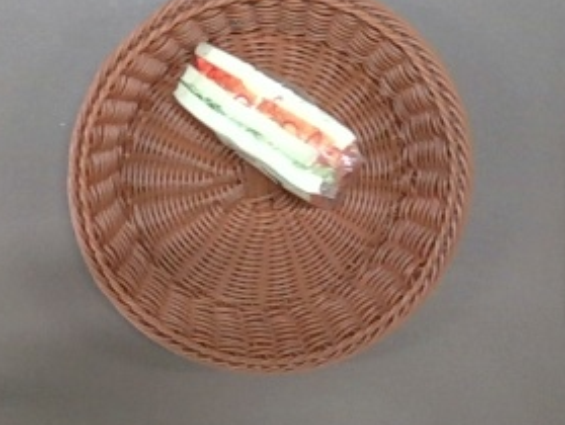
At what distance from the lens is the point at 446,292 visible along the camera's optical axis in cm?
66.6

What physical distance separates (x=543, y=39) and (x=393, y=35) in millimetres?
142

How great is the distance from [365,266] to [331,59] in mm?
163

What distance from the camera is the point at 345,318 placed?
62.4 cm

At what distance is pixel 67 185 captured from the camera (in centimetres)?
61.4

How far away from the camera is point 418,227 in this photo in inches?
24.39

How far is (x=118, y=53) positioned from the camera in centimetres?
54.5

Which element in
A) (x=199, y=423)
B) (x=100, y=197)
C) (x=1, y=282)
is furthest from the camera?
(x=199, y=423)

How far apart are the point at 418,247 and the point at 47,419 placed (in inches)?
13.31

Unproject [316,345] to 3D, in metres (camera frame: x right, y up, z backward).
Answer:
(0.025, -0.103, -0.616)

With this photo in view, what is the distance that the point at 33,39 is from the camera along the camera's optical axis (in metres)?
0.592

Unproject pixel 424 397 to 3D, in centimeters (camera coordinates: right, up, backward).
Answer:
(11.7, -15.7, -68.1)

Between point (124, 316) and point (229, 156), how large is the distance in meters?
0.160

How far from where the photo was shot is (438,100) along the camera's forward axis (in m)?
0.579

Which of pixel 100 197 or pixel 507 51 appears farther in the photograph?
pixel 507 51

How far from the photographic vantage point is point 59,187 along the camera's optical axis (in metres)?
0.614

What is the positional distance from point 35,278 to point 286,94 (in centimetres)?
26.1

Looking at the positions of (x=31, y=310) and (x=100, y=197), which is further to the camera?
(x=31, y=310)

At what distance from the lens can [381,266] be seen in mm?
632

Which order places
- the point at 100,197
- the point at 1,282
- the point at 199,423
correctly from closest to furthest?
the point at 100,197 < the point at 1,282 < the point at 199,423

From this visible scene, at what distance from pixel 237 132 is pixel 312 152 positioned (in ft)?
0.200

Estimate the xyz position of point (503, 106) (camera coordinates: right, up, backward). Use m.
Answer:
(0.169, 0.082, -0.644)
